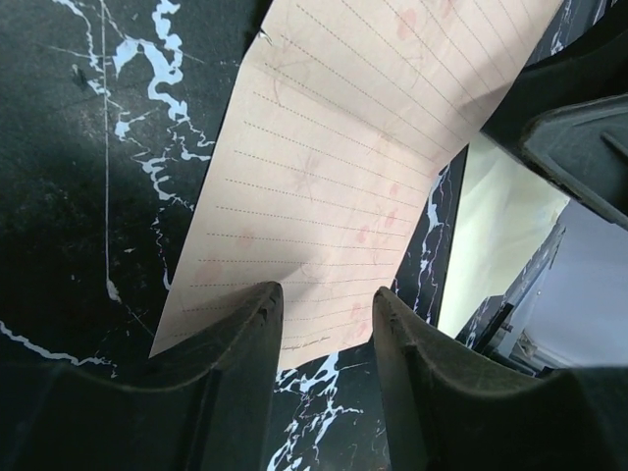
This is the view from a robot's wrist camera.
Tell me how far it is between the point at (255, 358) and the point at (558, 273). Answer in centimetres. They're about 73.7cm apart.
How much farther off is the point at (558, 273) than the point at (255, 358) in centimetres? 59.8cm more distance.
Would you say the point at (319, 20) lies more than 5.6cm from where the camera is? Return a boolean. true
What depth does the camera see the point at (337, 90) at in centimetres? Roughly 13.5cm from the viewpoint.
